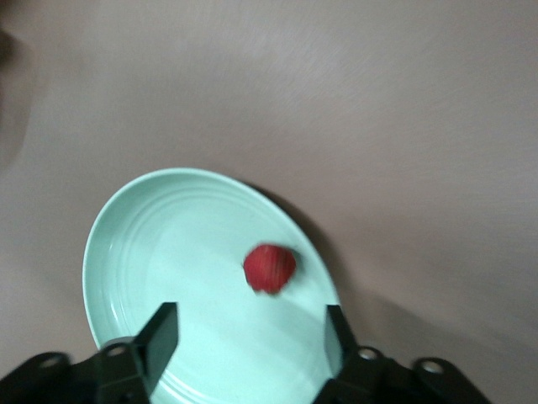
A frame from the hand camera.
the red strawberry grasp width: 3.1 cm.
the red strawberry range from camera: 19.0 cm.
